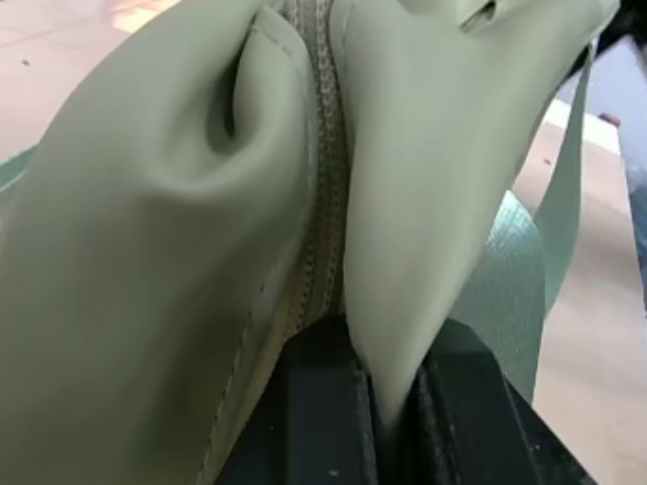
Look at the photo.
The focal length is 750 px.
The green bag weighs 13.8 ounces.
Is the spot at 66,468 more than 0.2 m from where the picture was taken? Answer yes or no.
Answer: no
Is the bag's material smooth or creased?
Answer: Creased and folded
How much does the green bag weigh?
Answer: The green bag weighs 13.8 ounces.
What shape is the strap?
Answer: The strap is a long, flat band.
How far into the scene is the green pouch located at 172,334, counting from the camera? Use m. Number only.
Answer: 0.086
From the green pouch located at 172,334, how far is the spot at 423,391? Use m. Number only.
Answer: 0.032
i need the depth for the spot at 272,310
Use m. Number only.
Answer: 0.090
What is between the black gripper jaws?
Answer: Part of the green bag
